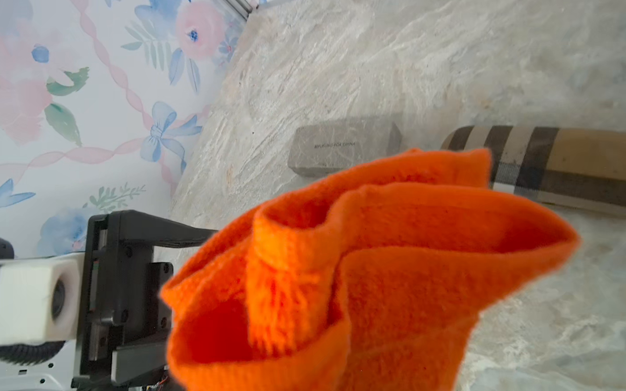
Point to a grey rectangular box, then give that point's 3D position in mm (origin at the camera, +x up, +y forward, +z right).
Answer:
[343,150], at (56, 403, 39)

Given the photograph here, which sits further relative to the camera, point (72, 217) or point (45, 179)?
point (72, 217)

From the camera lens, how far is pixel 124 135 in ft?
2.227

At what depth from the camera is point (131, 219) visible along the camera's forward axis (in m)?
0.202

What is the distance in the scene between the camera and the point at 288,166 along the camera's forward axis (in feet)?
1.672

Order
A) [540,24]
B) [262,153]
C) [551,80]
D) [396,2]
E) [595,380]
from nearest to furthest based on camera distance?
[595,380], [551,80], [540,24], [396,2], [262,153]

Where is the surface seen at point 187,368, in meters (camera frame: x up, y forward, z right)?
(-0.037, 0.066, -0.028)

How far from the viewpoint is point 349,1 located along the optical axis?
547 millimetres

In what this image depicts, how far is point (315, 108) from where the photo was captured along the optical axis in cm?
51.4

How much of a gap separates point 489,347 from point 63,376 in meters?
0.536

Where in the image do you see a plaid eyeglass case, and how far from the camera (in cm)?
[570, 172], 25.6 cm

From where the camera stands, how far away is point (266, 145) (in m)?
0.564

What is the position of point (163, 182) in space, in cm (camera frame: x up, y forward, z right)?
(3.2, 76.4, -39.4)

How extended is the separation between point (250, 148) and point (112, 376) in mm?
458

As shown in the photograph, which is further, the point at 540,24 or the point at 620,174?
the point at 540,24

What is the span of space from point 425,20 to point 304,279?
46.9 centimetres

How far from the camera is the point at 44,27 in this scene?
0.547 metres

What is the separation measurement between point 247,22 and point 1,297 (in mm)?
802

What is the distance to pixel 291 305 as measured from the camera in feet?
0.223

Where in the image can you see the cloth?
[371,299]
